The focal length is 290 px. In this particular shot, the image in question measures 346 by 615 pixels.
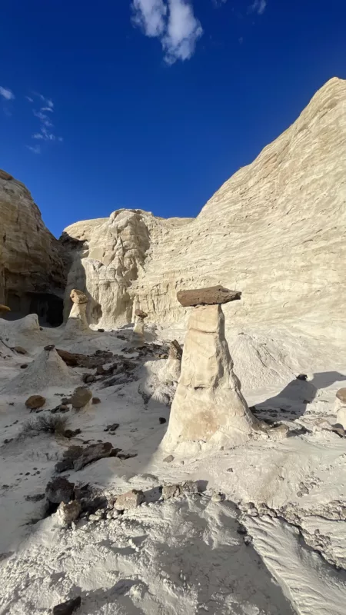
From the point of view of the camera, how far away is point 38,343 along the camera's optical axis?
49.8 ft

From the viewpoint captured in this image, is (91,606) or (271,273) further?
(271,273)

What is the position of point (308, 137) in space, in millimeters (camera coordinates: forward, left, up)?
(16516, -7811, 9802)

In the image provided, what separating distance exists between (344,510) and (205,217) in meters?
20.7

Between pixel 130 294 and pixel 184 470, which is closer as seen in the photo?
pixel 184 470

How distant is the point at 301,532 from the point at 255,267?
13657mm

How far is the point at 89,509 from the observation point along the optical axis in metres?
2.80

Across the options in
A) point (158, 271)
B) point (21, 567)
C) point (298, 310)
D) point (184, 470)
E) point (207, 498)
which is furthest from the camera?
point (158, 271)

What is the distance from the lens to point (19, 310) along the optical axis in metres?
25.2

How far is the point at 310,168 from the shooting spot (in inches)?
617

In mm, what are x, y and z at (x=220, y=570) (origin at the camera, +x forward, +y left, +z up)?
(2025, -334, -1859)

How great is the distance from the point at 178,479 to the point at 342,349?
869 centimetres

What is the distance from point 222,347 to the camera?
164 inches

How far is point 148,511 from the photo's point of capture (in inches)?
104

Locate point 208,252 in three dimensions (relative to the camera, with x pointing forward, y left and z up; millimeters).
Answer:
(18828, -2346, 3607)

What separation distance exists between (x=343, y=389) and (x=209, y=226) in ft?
55.2

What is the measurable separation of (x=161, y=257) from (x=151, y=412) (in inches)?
688

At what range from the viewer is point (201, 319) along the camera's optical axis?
4.25m

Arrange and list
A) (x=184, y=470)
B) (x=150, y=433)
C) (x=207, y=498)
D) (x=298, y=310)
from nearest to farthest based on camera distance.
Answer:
(x=207, y=498)
(x=184, y=470)
(x=150, y=433)
(x=298, y=310)

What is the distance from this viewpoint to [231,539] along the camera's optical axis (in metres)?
2.34

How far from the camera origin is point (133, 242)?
23.1 metres

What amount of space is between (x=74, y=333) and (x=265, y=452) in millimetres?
13822

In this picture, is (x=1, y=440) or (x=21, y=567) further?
(x=1, y=440)
